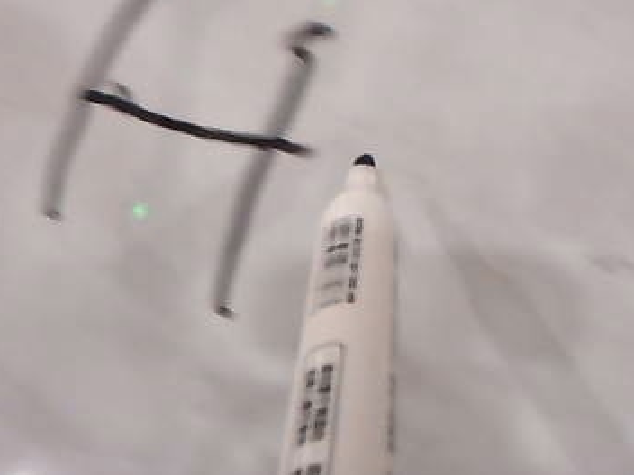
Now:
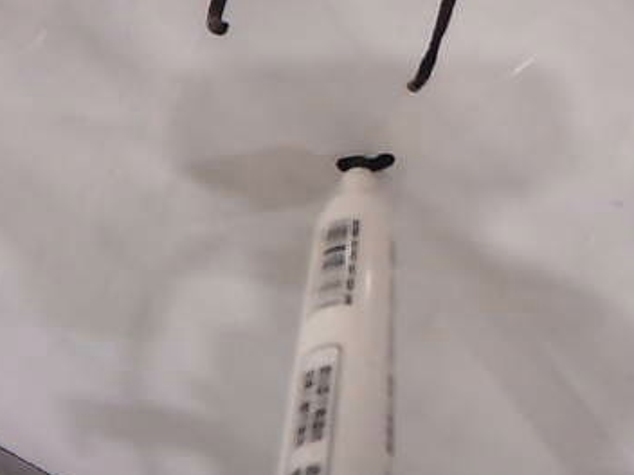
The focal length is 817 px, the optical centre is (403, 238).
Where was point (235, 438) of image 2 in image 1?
out of view
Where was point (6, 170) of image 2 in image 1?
[136, 466]
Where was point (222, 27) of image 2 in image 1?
hidden
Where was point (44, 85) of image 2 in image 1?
[172, 403]
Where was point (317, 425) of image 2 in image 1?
on the gripper
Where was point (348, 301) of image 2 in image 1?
moved
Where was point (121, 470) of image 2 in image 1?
out of view
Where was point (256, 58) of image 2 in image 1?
hidden
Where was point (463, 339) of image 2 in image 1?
out of view
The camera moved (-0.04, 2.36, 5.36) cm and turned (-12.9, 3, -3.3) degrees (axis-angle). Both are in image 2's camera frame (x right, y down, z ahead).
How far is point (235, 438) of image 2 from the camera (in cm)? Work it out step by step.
Same point in image 1: out of view, so can't triangulate
Estimated depth: about 22.7 cm
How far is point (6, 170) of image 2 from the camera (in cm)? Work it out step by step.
Same point in image 1: (136, 466)
Lens distortion: small
Without the rotation = (136, 466) rotated by (12.9, -3, 3.3) degrees = (90, 262)
Shift in y = 262 - 170 = 92 px
Pixels from centre = 262 - 238 = 24 px
Depth = (focal length * move down - pixels from centre * move ahead) / shift = (817 * 2.36 - 24 * 5.36) / 92 = (1928.12 - 128.64) / 92 = 1799.48 / 92 = 19.6 cm
